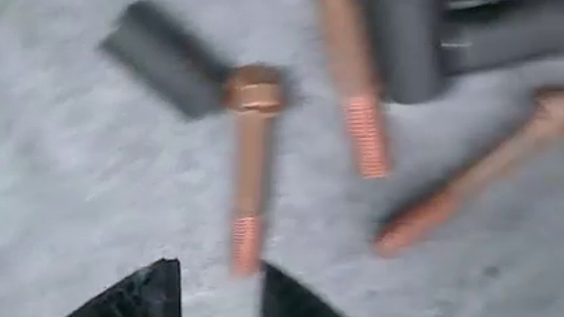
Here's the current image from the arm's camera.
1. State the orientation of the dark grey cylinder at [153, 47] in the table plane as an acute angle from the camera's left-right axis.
About 44 degrees
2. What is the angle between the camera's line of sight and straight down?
About 25 degrees
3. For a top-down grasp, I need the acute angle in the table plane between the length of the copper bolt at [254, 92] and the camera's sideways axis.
About 89 degrees
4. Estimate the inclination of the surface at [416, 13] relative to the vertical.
About 87 degrees
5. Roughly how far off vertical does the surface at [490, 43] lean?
About 81 degrees
